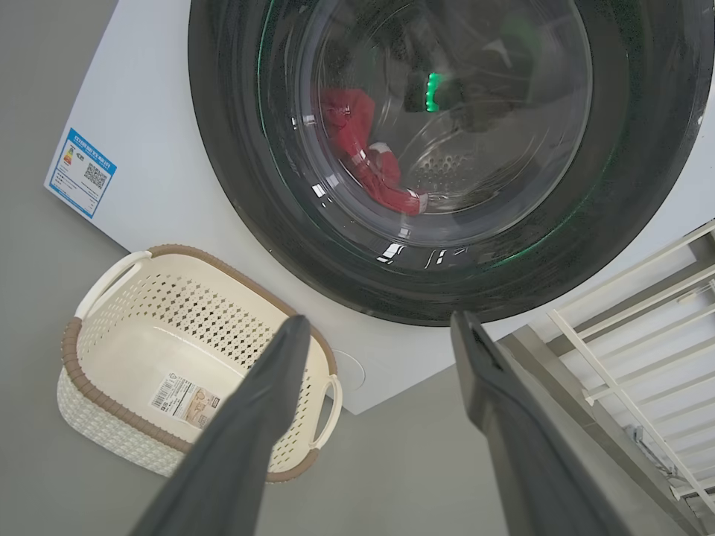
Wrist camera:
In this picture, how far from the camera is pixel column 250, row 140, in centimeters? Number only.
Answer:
37.7
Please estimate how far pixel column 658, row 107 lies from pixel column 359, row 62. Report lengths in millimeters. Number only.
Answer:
312
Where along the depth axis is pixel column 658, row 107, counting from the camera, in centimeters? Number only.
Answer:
28.6
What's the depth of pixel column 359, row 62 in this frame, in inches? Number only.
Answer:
16.7
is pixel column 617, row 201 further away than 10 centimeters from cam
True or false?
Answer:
true
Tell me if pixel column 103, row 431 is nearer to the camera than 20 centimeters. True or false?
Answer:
false
